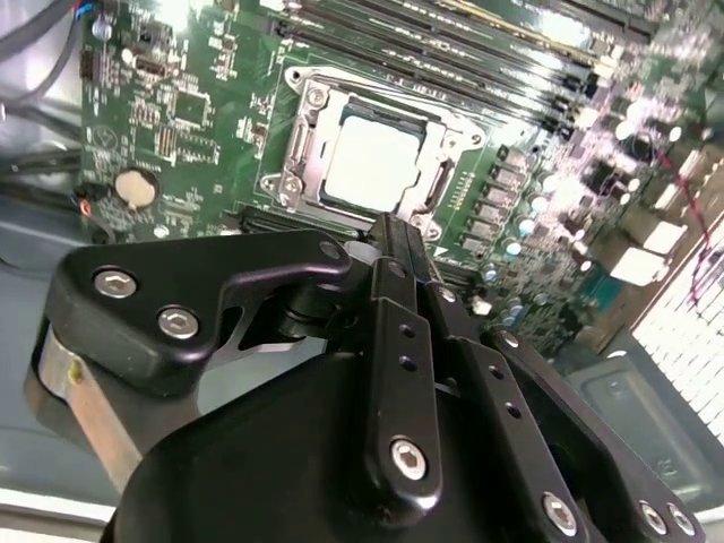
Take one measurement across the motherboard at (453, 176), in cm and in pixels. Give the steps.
Actual size ≈ 32.0 cm
Edges: (82, 176), (706, 176)
Size in pixels = 706 - 82 = 624 px
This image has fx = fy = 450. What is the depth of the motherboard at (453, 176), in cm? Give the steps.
Distance from the camera = focal length · actual size / size in pixels = 450 · 32.0 / 624 = 23.1 cm
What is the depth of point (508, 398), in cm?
8.6
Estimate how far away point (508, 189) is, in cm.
23.9
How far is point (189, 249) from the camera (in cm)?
8.8
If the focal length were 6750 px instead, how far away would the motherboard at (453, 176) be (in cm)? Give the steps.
Distance from the camera = focal length · actual size / size in pixels = 6750 · 32.0 / 624 = 346.2 cm
